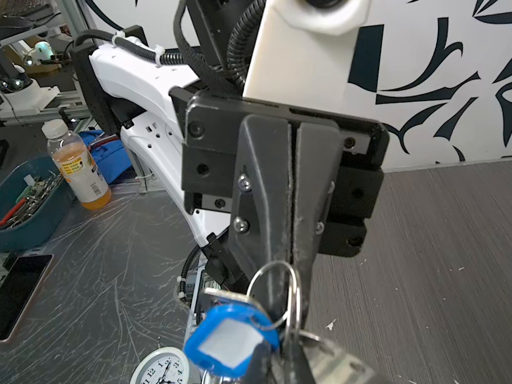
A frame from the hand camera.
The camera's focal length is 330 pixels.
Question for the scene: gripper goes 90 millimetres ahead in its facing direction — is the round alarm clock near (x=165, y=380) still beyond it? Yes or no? yes
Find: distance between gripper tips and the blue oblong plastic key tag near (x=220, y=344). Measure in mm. 17 millimetres
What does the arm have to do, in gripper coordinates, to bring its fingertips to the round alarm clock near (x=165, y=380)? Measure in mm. left by 147 millimetres, then down by 341 millimetres, then forward by 213 millimetres
